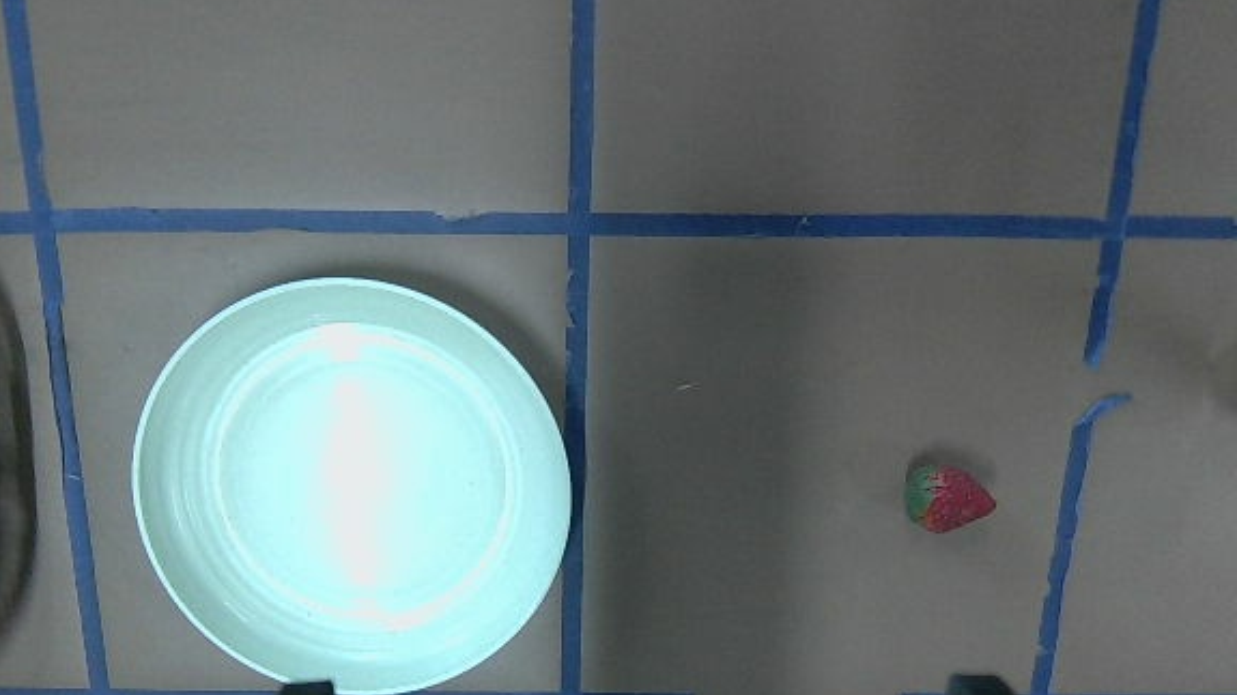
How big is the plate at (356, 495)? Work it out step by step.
Physical span ≈ 19.6 cm
Edge pixels: (134, 486), (569, 486)
Apparent span = 569 - 134 = 435 px
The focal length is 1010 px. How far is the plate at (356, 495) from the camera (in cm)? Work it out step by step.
Depth = focal length × physical span / apparent span = 1010 × 19.6 / 435 = 45.5 cm
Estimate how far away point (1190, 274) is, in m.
0.452
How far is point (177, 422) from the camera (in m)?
0.453
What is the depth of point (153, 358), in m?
0.461
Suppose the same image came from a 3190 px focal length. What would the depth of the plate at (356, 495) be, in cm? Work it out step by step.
Depth = focal length × physical span / apparent span = 3190 × 19.6 / 435 = 143.7 cm
